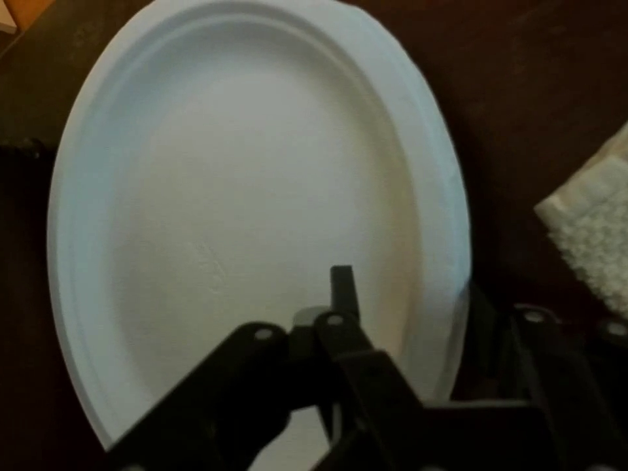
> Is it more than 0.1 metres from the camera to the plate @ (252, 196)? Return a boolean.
true
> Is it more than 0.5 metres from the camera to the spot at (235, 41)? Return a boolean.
false
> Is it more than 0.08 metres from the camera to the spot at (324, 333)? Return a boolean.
true
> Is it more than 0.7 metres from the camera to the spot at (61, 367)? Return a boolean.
false
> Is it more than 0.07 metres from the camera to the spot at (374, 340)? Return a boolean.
true
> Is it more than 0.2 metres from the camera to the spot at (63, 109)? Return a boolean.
true
